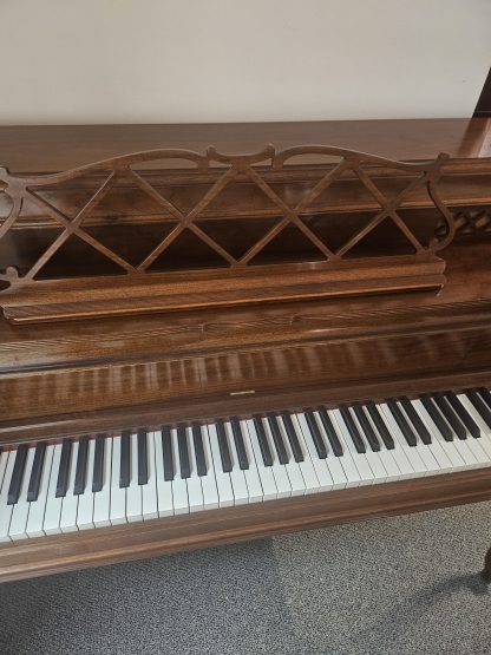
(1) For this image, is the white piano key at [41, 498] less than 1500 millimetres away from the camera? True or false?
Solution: True
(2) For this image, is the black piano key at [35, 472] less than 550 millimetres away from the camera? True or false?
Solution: False
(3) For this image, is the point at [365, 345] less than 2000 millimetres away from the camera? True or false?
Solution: True
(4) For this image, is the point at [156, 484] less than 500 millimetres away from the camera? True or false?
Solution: False
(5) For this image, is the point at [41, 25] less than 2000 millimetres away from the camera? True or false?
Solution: True
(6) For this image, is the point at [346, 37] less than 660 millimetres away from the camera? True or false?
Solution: False
